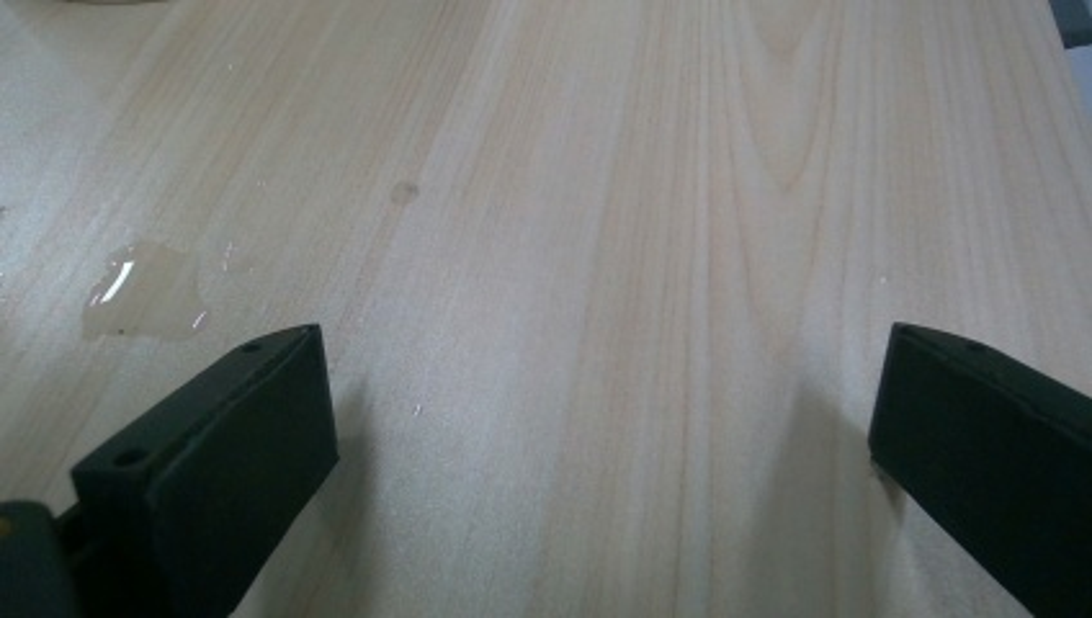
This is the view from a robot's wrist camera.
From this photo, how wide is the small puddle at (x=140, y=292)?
2.0 cm

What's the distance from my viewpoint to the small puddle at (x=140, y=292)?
10.9 cm

